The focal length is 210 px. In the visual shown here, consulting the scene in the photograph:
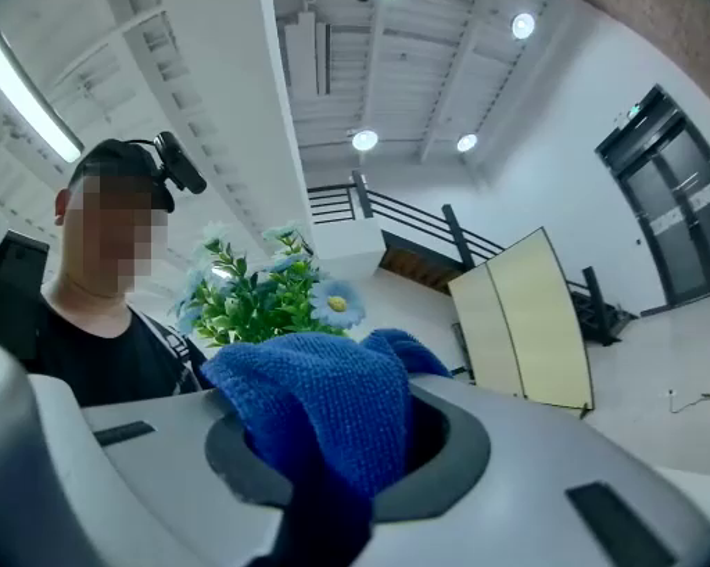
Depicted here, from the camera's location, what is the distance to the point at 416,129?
479.2cm

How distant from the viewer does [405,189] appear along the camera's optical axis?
5296 millimetres

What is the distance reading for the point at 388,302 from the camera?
15.007 ft

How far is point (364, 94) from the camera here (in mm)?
3665

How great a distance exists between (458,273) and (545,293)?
2.050m

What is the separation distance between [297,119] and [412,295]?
195.44 inches

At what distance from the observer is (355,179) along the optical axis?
12.405 feet

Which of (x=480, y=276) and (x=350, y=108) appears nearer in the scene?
(x=480, y=276)

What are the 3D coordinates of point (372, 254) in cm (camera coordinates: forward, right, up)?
(344.2, 28.9, 48.3)

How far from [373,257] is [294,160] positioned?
2.363 meters

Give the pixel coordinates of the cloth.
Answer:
[318, 399]

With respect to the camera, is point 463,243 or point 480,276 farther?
point 463,243

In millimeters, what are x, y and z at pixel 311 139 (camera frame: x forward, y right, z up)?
(4631, -1131, 3719)

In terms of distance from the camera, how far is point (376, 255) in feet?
11.540

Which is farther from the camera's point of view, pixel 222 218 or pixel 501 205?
pixel 501 205

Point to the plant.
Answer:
(262, 297)

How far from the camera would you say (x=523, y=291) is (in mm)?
1960

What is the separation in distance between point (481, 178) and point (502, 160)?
970 mm

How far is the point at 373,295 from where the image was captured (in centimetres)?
459.7
